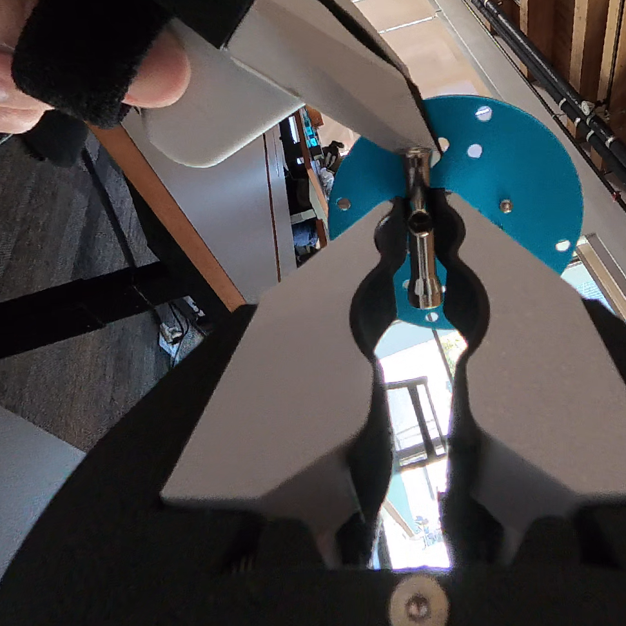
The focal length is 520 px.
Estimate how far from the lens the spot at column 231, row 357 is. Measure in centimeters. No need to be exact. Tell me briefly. Measured from the camera, the spot at column 231, row 357 is 9 centimeters away.
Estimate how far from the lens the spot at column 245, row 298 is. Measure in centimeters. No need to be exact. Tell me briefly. Measured from the camera, the spot at column 245, row 298 is 87 centimeters away.
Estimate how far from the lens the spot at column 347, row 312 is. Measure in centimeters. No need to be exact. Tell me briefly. Measured from the camera, the spot at column 347, row 312 is 9 centimeters away.
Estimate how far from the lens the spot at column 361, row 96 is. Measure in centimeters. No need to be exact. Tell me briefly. Measured from the camera, the spot at column 361, row 96 is 12 centimeters away.
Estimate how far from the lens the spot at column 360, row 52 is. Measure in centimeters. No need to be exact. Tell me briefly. Measured from the camera, the spot at column 360, row 52 is 12 centimeters away.
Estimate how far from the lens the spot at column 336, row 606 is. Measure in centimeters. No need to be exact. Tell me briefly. Measured from the camera, the spot at column 336, row 606 is 6 centimeters away.
